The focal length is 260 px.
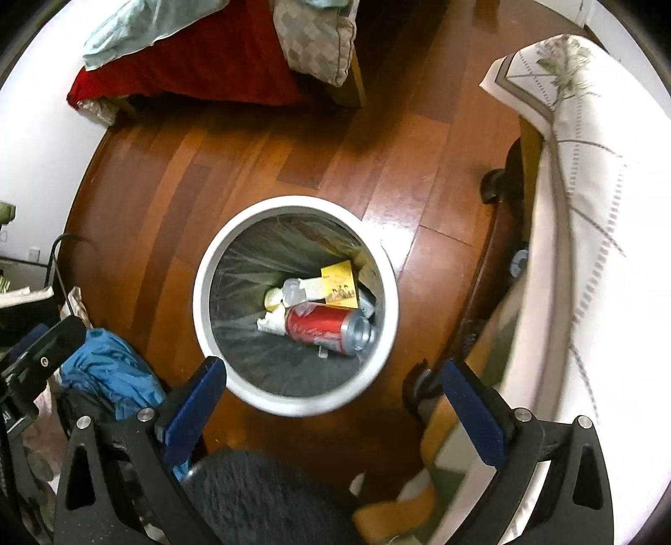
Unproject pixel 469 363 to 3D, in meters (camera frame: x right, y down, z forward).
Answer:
(0.150, 0.087, 0.250)

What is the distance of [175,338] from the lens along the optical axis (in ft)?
2.055

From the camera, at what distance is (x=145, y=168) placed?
74.5cm

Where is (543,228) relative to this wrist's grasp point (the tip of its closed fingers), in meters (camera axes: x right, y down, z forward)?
(0.164, -0.081, 0.022)

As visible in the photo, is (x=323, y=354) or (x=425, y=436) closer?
(x=425, y=436)

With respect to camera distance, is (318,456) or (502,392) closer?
(502,392)

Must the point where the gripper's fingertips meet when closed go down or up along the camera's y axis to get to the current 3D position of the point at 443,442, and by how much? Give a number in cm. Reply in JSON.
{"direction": "down", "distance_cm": 9.5}

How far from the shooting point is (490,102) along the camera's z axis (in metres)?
0.494

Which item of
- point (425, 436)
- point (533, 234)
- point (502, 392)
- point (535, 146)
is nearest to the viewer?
point (502, 392)

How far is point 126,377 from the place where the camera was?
49.1cm

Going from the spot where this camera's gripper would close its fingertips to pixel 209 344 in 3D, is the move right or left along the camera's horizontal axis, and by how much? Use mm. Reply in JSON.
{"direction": "left", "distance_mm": 156}

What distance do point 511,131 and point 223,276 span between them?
74.9 cm

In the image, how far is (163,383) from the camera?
62.8 cm

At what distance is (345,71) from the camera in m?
0.377

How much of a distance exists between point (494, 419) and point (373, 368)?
184 mm

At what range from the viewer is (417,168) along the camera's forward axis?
1.722 feet

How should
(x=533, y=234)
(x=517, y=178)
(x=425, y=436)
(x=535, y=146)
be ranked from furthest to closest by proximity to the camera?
1. (x=517, y=178)
2. (x=535, y=146)
3. (x=425, y=436)
4. (x=533, y=234)

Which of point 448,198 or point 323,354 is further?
point 448,198

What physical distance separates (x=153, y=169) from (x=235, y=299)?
0.793m

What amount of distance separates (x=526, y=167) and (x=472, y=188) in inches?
7.66

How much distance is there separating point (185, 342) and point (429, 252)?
0.653 meters

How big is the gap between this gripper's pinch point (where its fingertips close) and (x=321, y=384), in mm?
200

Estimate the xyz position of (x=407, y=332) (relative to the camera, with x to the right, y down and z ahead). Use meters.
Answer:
(0.148, 0.097, 0.499)

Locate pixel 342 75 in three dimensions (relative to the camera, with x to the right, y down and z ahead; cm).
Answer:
(1.8, -40.3, 37.9)

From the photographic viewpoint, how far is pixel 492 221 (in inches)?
17.53

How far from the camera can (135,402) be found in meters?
0.456

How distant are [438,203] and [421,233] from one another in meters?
0.082
